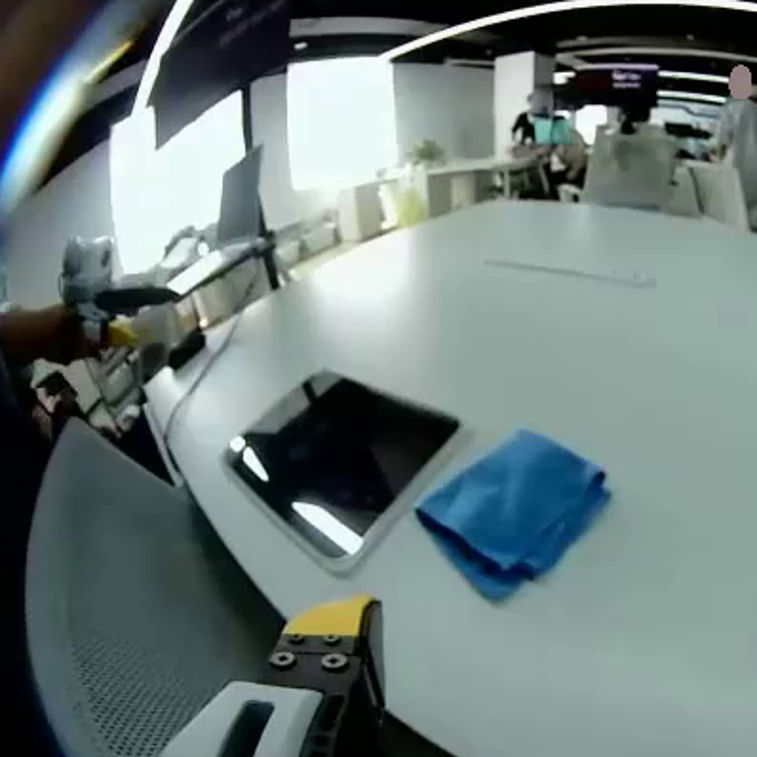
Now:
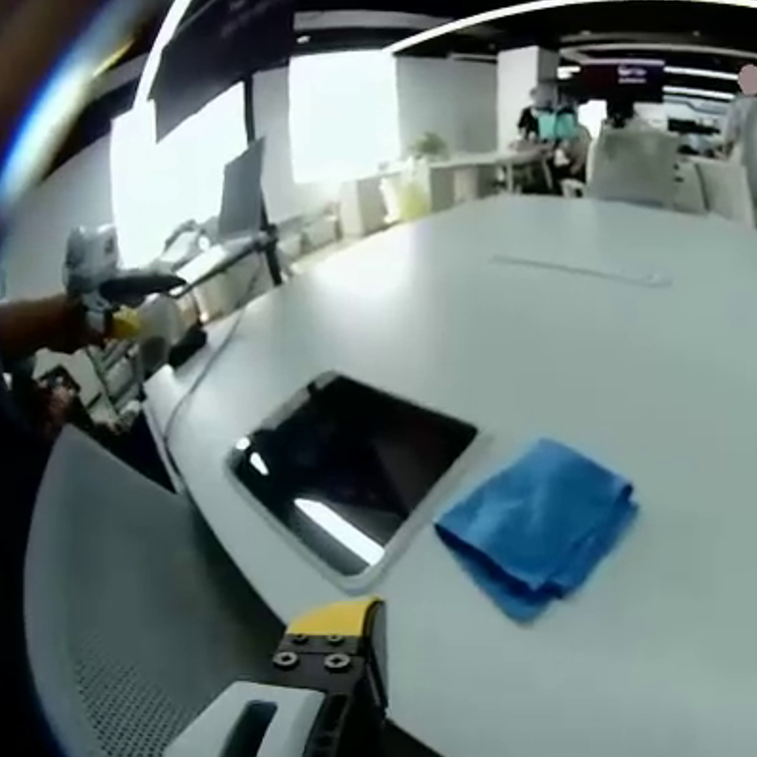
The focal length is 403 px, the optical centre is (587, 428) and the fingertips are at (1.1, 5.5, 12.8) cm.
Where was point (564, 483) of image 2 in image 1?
[538, 472]
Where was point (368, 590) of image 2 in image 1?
[353, 573]
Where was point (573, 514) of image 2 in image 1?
[546, 501]
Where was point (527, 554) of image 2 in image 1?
[501, 536]
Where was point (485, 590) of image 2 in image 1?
[462, 572]
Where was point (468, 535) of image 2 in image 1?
[446, 519]
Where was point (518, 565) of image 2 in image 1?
[492, 547]
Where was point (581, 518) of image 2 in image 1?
[553, 504]
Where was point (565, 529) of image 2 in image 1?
[538, 515]
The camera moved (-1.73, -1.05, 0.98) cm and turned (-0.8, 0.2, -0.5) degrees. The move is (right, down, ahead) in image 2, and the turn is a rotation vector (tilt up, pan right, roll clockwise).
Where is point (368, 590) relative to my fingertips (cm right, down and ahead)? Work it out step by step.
In image 1: (353, 573)
Lens distortion: too large to triangulate
Depth by eye ~ 20.5 cm
Right of the camera ~ -13.5 cm
Down from the camera ~ 10.0 cm
Offset = (right, down, depth) - fingertips = (-13.5, 10.0, 20.5) - (1.1, 5.5, 12.8) = (-14.6, 4.5, 7.7) cm
Would closing now pinch that exact spot? no
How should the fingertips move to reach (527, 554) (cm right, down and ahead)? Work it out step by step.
In image 1: (501, 536)
Lens distortion: small
With the camera's turn undone = (501, 536) rotated by (0.8, -0.2, 0.5) degrees = (499, 529)
Disparity in x = 499 - 527 = -28 px
Pixels from centre = 499 - 587 = -88 px
Depth = (focal length * move right - pixels from centre * move ahead) / disparity = (403 * (-1.73) - (-88) * 0.98) / (-28) = (-697.19 - (-86.24)) / (-28) = -610.95 / (-28) = 21.8 cm
Right of the camera ~ -3.4 cm
Down from the camera ~ 7.2 cm
Offset = (right, down, depth) - fingertips = (-3.4, 7.2, 21.8) - (1.1, 5.5, 12.8) = (-4.5, 1.7, 9.0) cm
Would closing now pinch that exact spot? no
